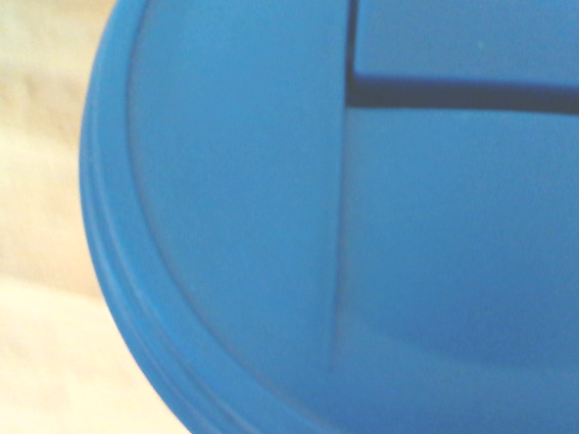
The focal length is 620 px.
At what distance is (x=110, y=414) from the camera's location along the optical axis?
36.6cm

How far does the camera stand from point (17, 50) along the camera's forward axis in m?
0.431

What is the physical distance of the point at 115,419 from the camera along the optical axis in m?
0.365

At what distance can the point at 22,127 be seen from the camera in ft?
1.366

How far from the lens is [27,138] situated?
1.358 feet

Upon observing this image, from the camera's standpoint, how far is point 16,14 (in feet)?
1.444
